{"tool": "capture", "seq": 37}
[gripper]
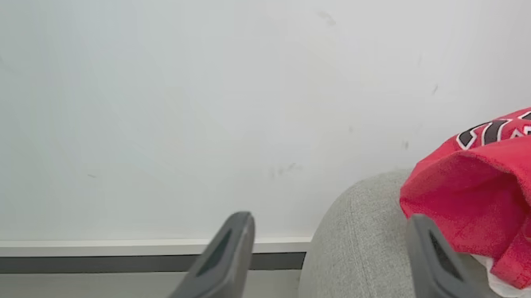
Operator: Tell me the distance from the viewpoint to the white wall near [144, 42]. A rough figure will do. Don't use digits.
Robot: Fifty-four centimetres
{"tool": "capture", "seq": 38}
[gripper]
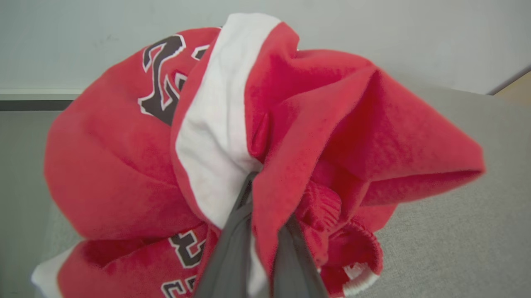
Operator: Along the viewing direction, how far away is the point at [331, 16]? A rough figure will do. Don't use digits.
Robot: Thirty-nine centimetres
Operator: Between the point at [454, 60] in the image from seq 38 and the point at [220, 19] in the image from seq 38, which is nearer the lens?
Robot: The point at [220, 19] in the image from seq 38
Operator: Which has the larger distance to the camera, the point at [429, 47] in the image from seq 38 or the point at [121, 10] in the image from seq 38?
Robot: The point at [429, 47] in the image from seq 38
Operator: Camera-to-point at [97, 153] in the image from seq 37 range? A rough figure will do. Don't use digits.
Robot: Sixty-one centimetres
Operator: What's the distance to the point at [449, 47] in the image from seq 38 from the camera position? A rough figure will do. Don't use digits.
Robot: Forty-seven centimetres
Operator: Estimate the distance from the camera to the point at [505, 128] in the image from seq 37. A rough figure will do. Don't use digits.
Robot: Twenty-two centimetres
